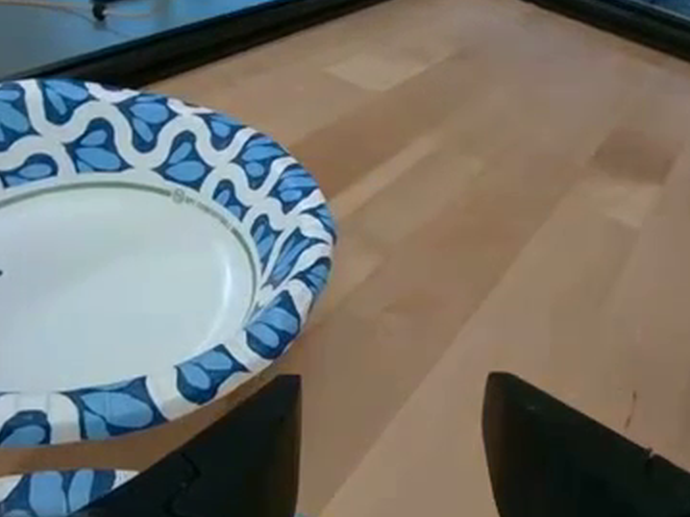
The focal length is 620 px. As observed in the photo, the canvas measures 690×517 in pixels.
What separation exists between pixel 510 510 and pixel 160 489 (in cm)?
5.3

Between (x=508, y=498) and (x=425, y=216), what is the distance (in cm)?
25.7

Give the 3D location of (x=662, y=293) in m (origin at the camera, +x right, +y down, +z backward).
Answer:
(0.167, 0.018, -0.326)

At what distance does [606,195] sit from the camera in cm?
39.7

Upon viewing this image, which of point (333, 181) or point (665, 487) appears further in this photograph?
point (333, 181)

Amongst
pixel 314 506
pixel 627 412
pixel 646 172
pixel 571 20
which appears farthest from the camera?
pixel 571 20

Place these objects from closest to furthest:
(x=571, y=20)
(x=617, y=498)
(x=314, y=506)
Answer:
(x=617, y=498), (x=314, y=506), (x=571, y=20)

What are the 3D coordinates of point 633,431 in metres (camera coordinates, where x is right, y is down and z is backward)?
(0.116, 0.070, -0.247)

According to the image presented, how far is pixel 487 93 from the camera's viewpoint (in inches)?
19.17

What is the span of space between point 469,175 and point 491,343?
0.466 feet

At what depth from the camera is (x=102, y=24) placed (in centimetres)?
226.6

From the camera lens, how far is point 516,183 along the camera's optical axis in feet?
1.272

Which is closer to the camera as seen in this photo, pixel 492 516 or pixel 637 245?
pixel 492 516

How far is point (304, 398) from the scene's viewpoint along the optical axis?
23.1cm

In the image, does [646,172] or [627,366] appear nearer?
[627,366]

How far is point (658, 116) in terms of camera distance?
20.28 inches

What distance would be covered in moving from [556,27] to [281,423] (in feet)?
2.177

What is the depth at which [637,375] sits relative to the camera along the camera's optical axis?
0.273 metres

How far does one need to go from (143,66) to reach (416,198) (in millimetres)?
190

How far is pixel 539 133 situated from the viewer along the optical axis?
0.448m

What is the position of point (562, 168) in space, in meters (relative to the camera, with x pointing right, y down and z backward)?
(0.143, -0.059, -0.415)

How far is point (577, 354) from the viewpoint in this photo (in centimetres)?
27.7

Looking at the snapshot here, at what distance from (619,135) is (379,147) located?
0.202 meters
